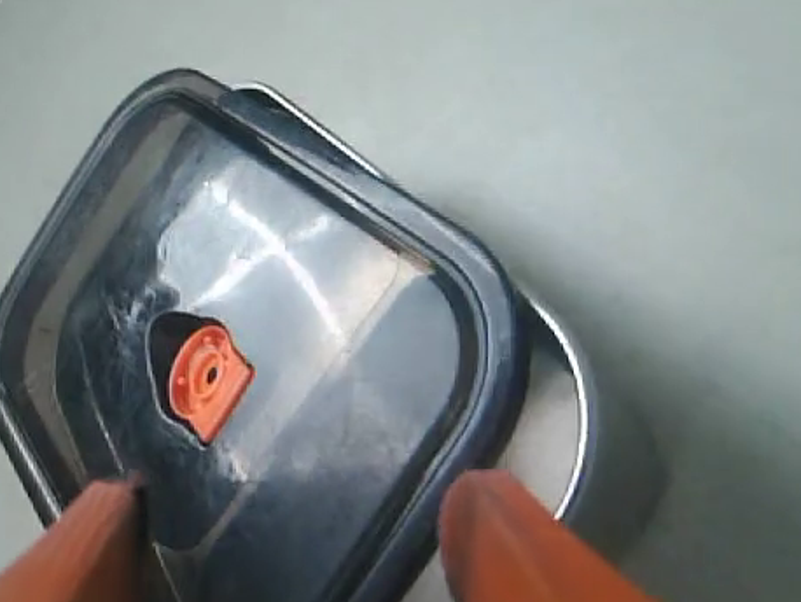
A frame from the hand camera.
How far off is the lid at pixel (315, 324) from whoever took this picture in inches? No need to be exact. 9
